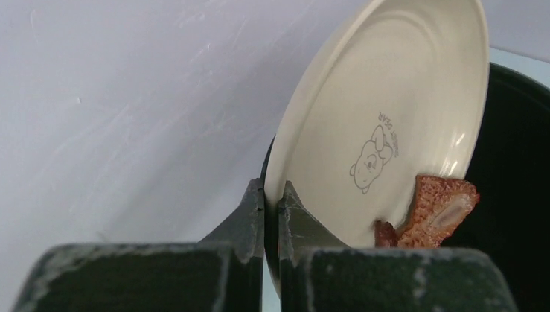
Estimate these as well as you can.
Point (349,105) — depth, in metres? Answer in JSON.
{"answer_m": 0.158}
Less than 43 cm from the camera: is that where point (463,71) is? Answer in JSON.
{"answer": true}
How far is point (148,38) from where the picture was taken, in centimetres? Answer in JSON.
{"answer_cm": 29.2}
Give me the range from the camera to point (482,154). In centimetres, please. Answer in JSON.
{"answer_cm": 28.0}
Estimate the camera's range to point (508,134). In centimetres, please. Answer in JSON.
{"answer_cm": 25.5}
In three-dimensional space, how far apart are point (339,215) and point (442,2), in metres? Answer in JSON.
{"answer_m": 0.122}
